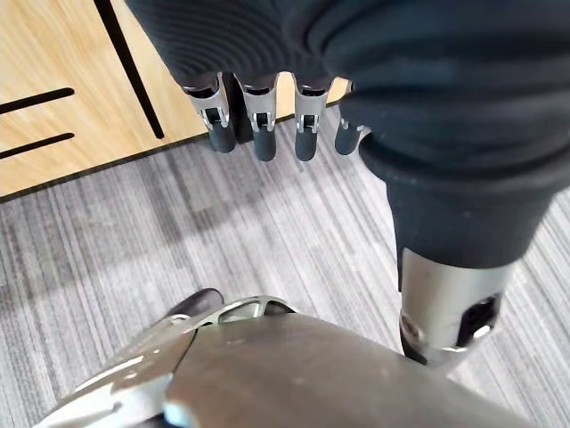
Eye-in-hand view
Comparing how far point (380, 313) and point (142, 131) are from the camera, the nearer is point (142, 131).
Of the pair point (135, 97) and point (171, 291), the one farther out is point (171, 291).
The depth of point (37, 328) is 54.4 centimetres.
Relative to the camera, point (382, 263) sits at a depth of 68.9 centimetres.
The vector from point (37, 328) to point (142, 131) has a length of 45.3 centimetres.
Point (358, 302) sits 65.5 centimetres from the camera.
